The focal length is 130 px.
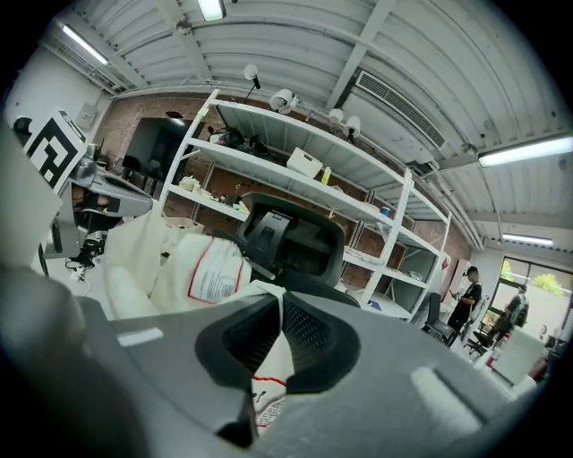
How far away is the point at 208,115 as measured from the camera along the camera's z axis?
1435 millimetres

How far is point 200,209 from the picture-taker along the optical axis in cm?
152.1

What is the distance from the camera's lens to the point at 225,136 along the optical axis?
0.955m

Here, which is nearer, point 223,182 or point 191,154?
point 191,154

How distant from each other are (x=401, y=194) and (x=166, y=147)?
2298 millimetres

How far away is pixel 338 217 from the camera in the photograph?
161.5 centimetres

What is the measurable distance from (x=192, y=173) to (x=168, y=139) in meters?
0.550

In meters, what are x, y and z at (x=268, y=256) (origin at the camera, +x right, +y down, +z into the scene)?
(-0.031, 0.060, 0.262)

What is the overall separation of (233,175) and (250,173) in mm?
264

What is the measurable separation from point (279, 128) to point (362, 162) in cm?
80.1

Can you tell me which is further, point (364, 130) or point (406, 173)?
point (364, 130)

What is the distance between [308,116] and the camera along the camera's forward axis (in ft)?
3.334

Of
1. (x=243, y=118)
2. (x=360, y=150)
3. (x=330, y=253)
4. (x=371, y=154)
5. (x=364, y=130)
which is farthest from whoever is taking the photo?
(x=371, y=154)

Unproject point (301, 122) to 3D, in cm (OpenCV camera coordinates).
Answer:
(13.5, -80.8, 89.6)

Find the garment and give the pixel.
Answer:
(211, 268)

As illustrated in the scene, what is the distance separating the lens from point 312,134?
3.193ft

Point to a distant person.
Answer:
[466,306]

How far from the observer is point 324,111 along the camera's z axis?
1.378 metres

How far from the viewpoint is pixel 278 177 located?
3.708ft
